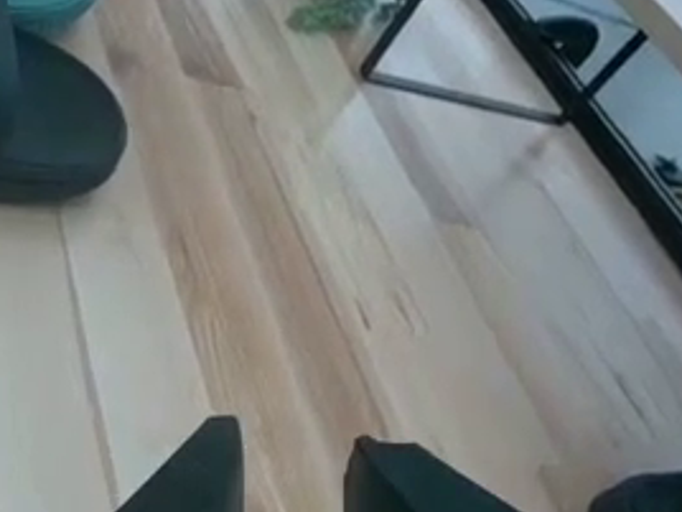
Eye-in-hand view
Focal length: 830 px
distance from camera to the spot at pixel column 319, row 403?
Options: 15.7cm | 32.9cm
32.9cm
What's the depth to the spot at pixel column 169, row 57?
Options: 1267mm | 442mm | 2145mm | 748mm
442mm
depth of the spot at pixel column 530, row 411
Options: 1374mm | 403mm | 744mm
403mm
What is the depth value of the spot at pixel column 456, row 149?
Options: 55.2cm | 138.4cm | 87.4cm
55.2cm
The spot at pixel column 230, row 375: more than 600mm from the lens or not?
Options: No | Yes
No
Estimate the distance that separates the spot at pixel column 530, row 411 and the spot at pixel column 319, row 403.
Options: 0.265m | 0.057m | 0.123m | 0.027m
0.123m
